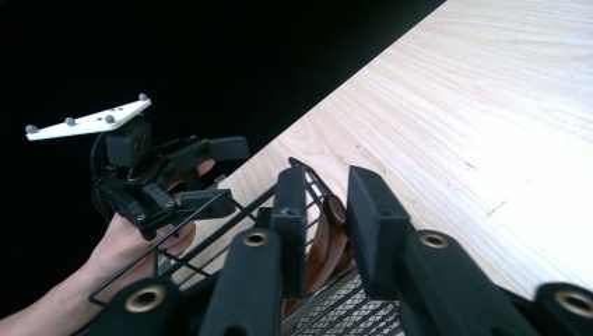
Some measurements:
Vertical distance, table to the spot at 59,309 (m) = 0.093
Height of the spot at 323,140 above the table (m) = 0.000
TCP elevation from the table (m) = 0.175
